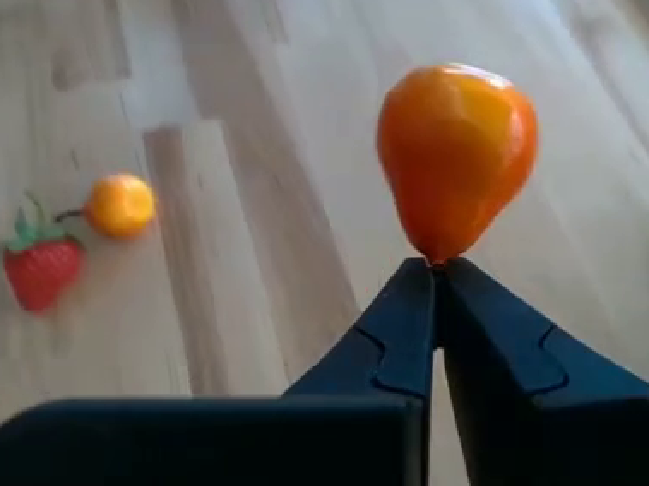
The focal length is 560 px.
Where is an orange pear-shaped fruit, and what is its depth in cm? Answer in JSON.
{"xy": [456, 156], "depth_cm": 9.7}
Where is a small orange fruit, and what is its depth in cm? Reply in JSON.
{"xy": [120, 204], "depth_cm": 27.1}
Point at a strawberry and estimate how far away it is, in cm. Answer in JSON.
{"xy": [43, 271], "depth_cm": 25.0}
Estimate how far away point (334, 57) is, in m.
0.371
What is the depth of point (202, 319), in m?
0.275
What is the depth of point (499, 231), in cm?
32.9
